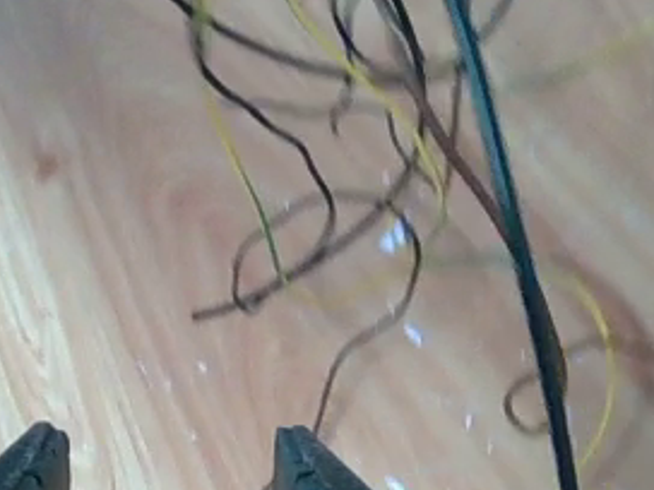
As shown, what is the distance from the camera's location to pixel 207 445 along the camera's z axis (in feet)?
1.09

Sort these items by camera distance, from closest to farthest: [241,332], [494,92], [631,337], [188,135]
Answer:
[631,337], [241,332], [494,92], [188,135]

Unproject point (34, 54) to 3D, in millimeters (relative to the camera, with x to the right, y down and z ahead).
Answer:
(-152, -100, 479)

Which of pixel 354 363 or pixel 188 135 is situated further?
pixel 188 135

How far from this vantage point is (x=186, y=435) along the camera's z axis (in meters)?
0.34

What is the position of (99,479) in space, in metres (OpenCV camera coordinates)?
(-0.084, 0.087, 0.335)

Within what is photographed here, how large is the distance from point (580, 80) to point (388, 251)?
0.10 meters

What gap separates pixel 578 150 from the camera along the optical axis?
36.0 centimetres

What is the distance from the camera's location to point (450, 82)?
39.4cm

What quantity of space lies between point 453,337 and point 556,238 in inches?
1.99

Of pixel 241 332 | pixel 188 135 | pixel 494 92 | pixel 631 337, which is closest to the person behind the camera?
pixel 631 337

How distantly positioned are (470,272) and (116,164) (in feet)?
0.56

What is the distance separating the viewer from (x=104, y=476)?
335 millimetres

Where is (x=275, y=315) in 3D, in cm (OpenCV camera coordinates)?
(-2.0, 2.7, 35.5)

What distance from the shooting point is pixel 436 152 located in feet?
1.23

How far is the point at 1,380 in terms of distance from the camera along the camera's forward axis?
1.219ft

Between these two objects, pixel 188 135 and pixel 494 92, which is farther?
pixel 188 135

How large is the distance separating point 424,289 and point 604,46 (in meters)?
0.12

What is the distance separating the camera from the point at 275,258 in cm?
36.9

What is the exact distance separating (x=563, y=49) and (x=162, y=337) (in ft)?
0.63

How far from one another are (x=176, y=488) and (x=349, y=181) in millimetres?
139

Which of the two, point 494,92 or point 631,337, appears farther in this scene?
point 494,92

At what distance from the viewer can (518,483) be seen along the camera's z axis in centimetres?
29.9
